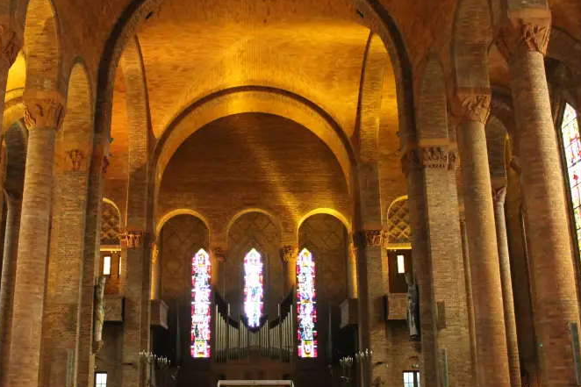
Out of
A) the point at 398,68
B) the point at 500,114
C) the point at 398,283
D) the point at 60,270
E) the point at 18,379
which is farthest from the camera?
the point at 398,283

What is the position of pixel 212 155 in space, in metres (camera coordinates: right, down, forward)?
(-3.43, -1.66, 29.11)

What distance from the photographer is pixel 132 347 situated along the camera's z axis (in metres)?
22.2

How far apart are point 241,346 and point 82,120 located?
1436 cm

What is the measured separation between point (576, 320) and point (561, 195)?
198 centimetres

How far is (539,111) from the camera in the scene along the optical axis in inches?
438

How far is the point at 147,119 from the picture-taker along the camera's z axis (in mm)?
23893

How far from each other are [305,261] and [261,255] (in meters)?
1.98

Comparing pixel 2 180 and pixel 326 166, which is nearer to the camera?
pixel 2 180

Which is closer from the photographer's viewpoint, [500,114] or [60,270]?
[60,270]

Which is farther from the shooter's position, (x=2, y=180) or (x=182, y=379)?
(x=182, y=379)

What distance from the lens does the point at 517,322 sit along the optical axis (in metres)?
25.4

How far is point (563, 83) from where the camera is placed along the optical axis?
19177mm

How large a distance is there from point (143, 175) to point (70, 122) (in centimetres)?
768

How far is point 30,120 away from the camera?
13818 mm

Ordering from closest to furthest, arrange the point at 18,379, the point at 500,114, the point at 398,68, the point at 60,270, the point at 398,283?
the point at 18,379
the point at 60,270
the point at 398,68
the point at 500,114
the point at 398,283

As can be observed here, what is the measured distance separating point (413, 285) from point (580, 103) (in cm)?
671

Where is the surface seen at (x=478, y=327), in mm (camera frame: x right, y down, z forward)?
(3689, 2641, 13238)

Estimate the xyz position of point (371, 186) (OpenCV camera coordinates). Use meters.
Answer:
(2.96, -0.25, 24.52)

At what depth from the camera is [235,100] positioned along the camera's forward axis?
2771 centimetres

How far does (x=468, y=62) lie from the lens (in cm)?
1467

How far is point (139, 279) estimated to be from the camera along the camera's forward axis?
76.1ft

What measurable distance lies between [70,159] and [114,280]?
11663mm
